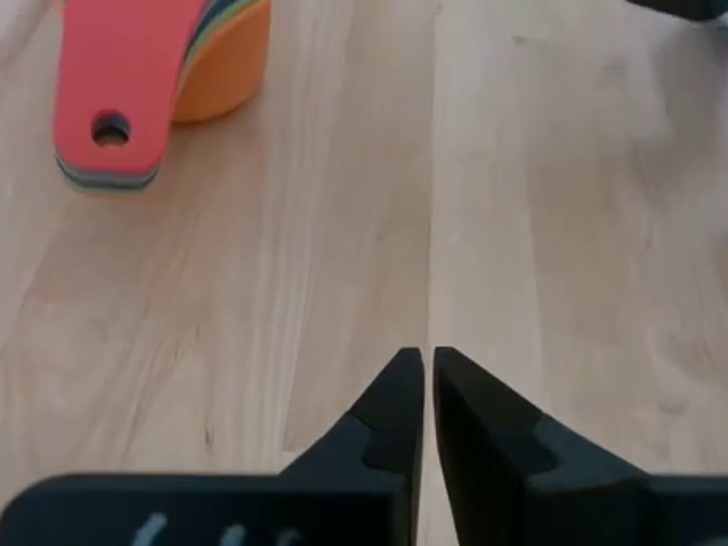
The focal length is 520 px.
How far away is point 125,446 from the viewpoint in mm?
155

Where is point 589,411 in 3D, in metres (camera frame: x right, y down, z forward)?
(0.083, 0.051, 0.188)

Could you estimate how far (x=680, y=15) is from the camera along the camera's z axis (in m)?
0.224

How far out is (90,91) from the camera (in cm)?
14.3

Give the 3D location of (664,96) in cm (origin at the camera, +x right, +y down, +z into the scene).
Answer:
(17.6, -10.3, 29.9)

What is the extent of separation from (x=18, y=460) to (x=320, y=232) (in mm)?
122

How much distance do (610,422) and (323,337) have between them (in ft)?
0.361

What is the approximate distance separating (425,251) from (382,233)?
1.9cm

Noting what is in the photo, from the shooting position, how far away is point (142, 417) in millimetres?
160

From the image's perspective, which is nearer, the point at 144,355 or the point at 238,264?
the point at 144,355

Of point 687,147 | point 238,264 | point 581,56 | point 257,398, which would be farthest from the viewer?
point 581,56

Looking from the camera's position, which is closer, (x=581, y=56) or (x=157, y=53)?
(x=157, y=53)

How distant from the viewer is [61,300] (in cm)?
17.3

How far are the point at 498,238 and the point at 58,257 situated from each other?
16.9cm

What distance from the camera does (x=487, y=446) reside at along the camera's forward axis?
0.068 metres

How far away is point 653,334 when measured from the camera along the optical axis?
212 mm

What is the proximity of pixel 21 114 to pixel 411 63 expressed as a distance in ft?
0.587

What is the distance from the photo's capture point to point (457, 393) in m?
0.082

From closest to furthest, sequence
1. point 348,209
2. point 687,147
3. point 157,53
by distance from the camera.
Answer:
point 157,53
point 348,209
point 687,147

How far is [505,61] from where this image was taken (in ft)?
0.941

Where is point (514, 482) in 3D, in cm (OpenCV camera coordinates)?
(1.7, 2.4, 5.9)

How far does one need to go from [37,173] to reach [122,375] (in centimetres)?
9.0

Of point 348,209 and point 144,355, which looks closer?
point 144,355
